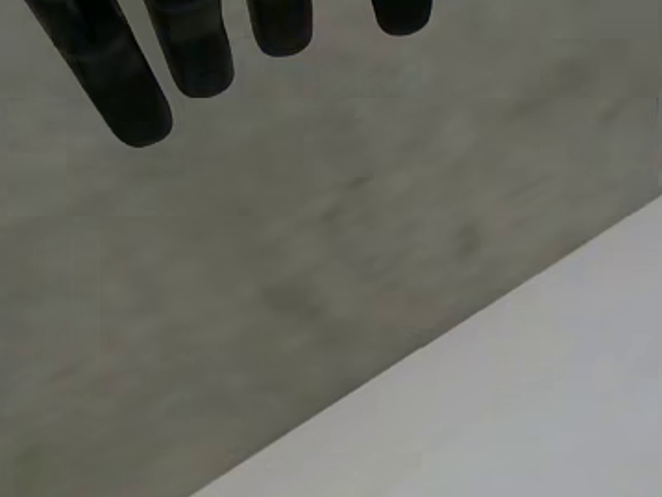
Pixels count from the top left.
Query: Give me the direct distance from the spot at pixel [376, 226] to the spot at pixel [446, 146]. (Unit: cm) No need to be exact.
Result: 10 centimetres
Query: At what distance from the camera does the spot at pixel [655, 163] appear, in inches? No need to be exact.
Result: 30 inches
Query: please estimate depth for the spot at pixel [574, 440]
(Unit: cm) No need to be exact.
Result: 41 centimetres
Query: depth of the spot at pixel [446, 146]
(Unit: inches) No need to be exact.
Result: 27 inches
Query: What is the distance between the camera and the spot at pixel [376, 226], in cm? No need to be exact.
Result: 67 centimetres
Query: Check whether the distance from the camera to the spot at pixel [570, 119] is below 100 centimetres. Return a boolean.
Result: true
